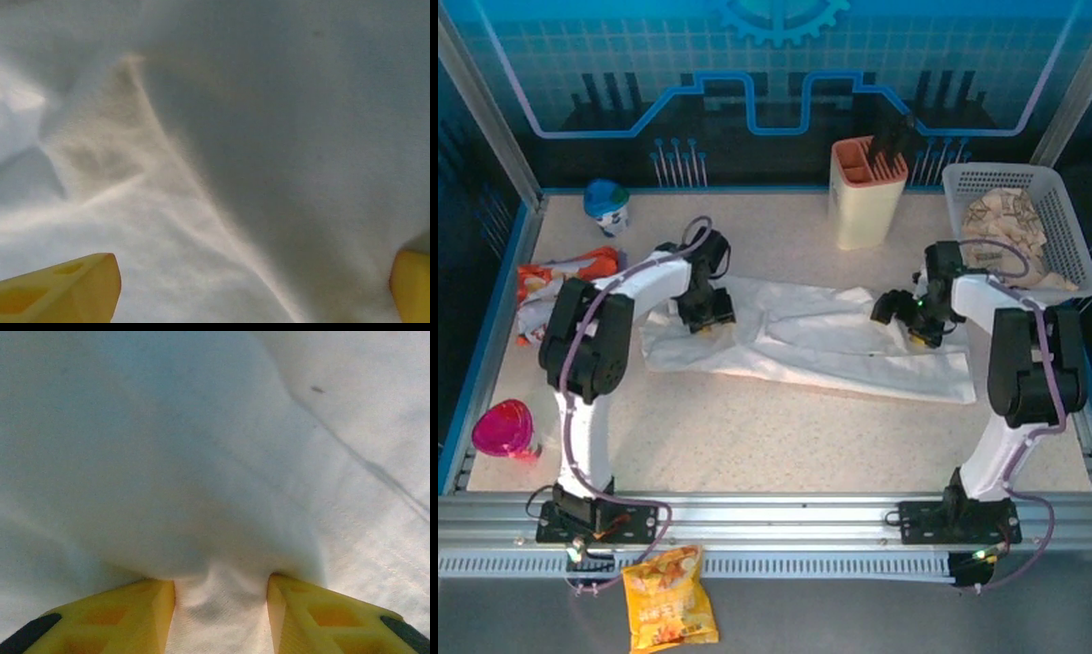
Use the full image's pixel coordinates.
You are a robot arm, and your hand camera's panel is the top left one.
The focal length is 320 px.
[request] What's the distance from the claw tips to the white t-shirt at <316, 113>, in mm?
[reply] 48 mm
